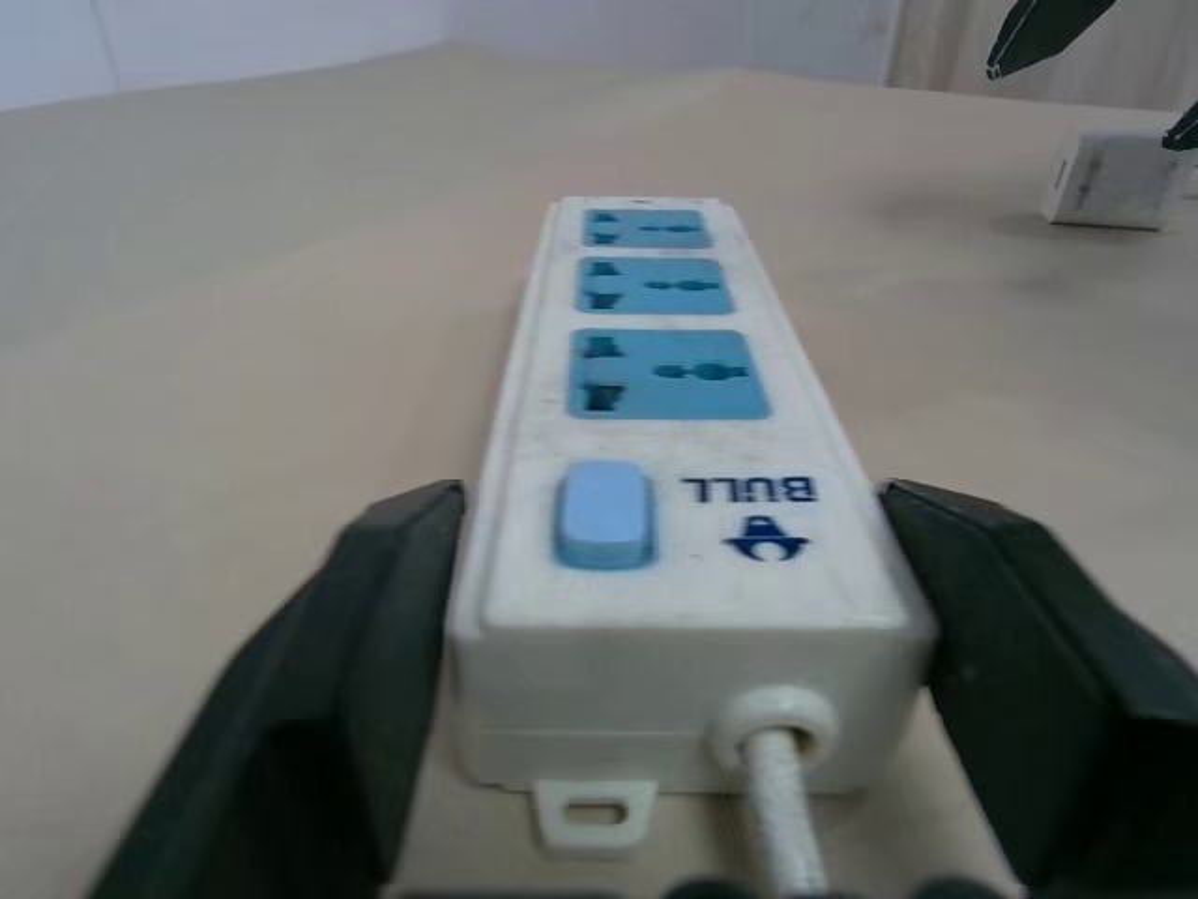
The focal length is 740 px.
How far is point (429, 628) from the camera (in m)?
0.087
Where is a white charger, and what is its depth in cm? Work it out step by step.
Position in the image: (1114, 176)
Edge pixels: (1115, 226), (1122, 129)
Apparent span = sqrt((1122 - 1115)^2 + (226 - 129)^2) = 97 px
Actual span ≈ 3.8 cm
Distance from the camera = focal length * actual span / apparent span = 740 * 3.8 / 97 = 29.0 cm
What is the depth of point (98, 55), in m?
0.568
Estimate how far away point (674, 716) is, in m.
0.091
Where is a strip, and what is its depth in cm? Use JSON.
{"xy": [674, 373], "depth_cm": 13.7}
